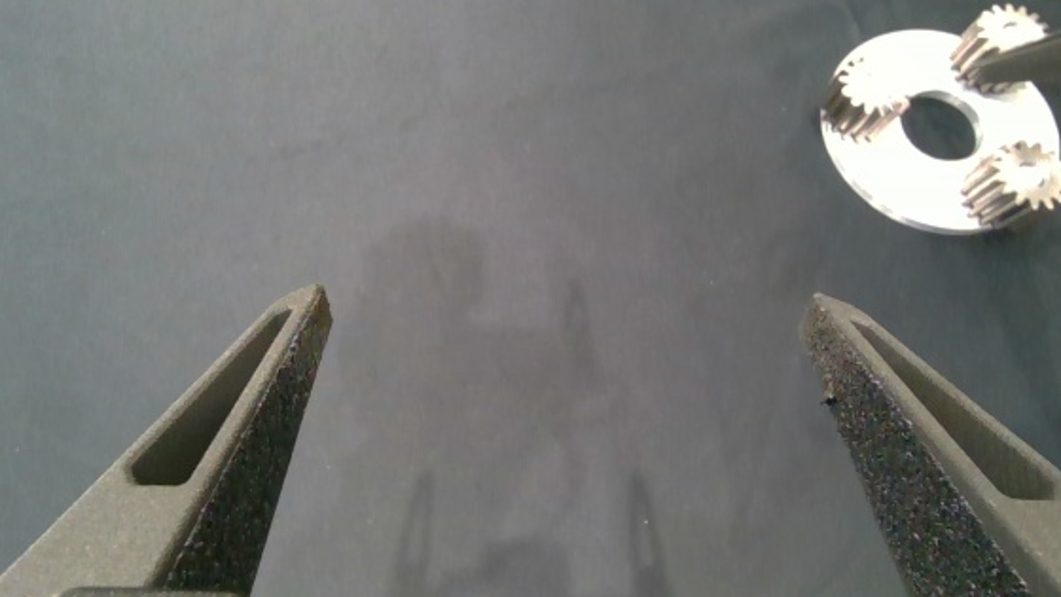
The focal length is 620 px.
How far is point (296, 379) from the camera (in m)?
0.106
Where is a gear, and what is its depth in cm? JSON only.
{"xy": [1018, 184], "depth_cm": 31.4}
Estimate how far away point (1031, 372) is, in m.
0.319
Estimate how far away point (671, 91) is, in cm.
36.4
